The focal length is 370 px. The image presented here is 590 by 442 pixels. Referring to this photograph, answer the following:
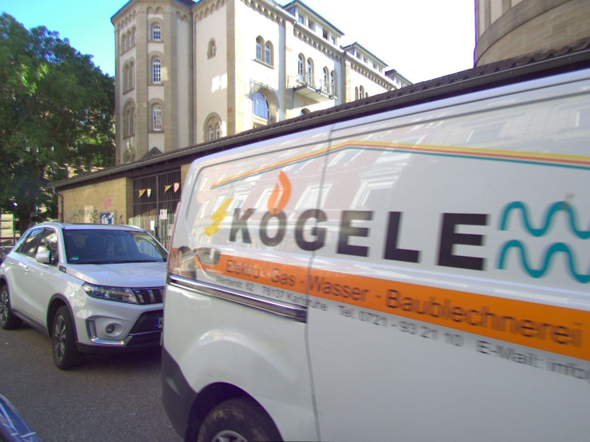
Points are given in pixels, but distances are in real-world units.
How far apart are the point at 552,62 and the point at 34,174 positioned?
26512 mm

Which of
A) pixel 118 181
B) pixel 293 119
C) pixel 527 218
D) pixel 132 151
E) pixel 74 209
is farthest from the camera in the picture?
pixel 132 151

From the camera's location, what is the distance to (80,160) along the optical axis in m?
30.5

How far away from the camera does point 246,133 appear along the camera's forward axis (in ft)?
5.61

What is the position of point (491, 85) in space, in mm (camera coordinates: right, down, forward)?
(645, -434, 1217)

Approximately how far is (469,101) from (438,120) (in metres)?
0.11

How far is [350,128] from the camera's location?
4.29 feet

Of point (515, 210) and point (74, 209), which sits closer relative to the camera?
point (515, 210)

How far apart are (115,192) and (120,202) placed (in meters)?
0.58

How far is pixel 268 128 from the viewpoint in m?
1.58

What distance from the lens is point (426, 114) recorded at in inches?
56.7

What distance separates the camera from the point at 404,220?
1.30m

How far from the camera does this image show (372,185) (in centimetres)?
118

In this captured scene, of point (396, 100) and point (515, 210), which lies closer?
point (515, 210)

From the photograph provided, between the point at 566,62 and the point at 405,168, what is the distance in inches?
20.8

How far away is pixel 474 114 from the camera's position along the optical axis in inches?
48.0

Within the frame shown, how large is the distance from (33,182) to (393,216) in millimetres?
24917

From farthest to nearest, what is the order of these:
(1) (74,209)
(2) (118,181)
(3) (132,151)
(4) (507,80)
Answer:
1. (3) (132,151)
2. (1) (74,209)
3. (2) (118,181)
4. (4) (507,80)

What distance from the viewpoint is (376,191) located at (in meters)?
1.35

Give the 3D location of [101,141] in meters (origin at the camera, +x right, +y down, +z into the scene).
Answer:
(-15.62, -6.27, 29.51)

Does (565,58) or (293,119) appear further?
(293,119)

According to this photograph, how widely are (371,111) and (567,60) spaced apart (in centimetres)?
68

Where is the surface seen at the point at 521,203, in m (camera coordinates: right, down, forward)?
(0.63, -0.05, 1.03)
